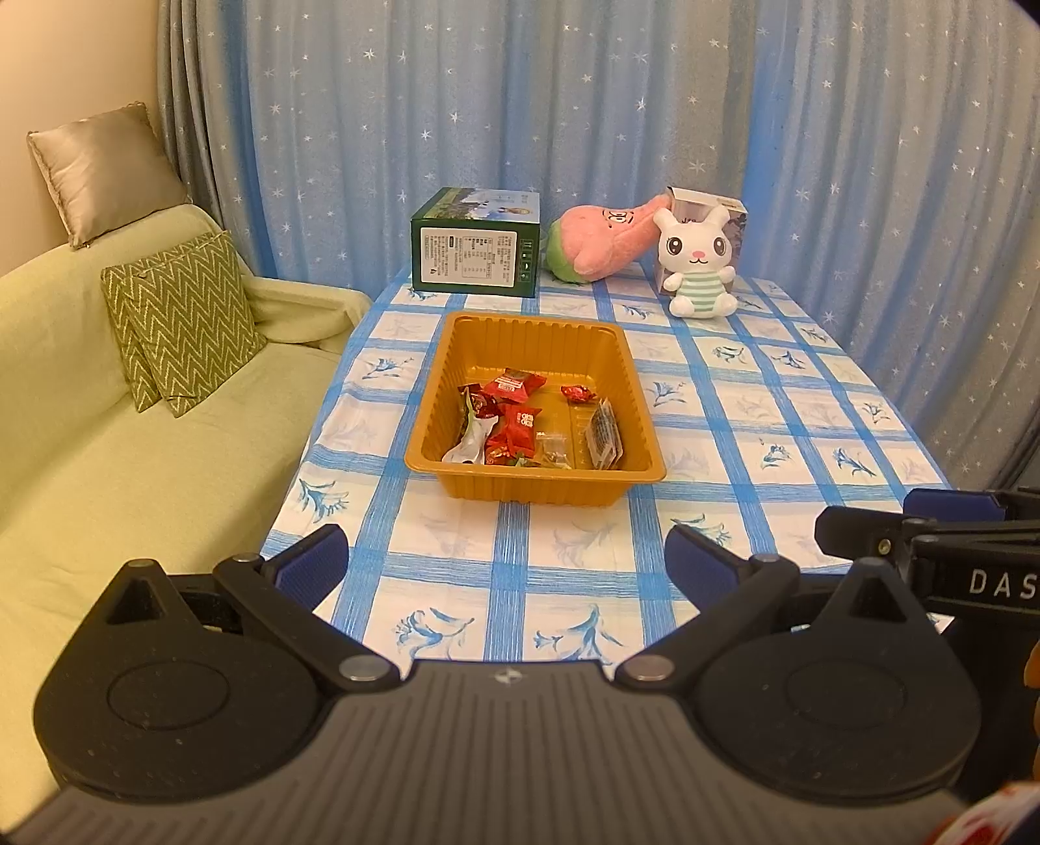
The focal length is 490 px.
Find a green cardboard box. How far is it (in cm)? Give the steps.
Position in the image: (474, 238)
Edge pixels: (412, 237), (539, 244)
Size in pixels = sqrt((539 - 412)**2 + (244 - 237)**2) = 127 px
True size ~ 20.2 cm
Distance = focal length * true size / size in pixels = 490 * 20.2 / 127 = 77.9 cm
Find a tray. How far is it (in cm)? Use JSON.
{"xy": [586, 353], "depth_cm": 59.9}
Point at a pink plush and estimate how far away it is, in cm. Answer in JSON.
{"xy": [593, 242], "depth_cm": 77.6}
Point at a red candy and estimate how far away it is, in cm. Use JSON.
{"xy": [579, 394], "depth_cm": 55.3}
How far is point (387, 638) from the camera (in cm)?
32.6
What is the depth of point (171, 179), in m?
1.083
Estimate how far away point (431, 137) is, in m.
0.997
